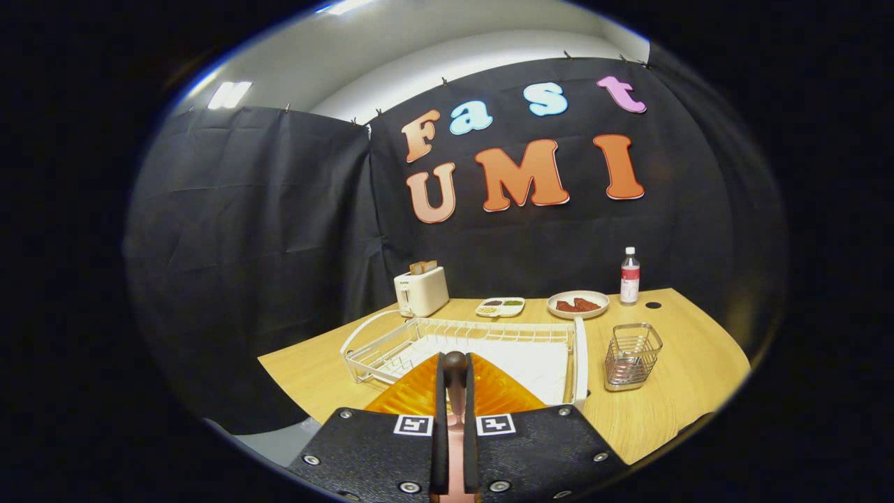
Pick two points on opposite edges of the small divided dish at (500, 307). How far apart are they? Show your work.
Physical span ≈ 15.5 cm
Edges: (476, 307), (523, 307)
Span in pixels = 523 - 476 = 47 px
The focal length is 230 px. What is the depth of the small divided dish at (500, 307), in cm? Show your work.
Distance = focal length × physical span / span in pixels = 230 × 15.5 / 47 = 75.9 cm
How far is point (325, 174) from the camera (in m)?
1.033
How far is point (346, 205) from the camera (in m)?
1.133
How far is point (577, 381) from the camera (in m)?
0.183
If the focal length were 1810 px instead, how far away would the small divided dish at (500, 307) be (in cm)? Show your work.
Distance = focal length × physical span / span in pixels = 1810 × 15.5 / 47 = 596.9 cm
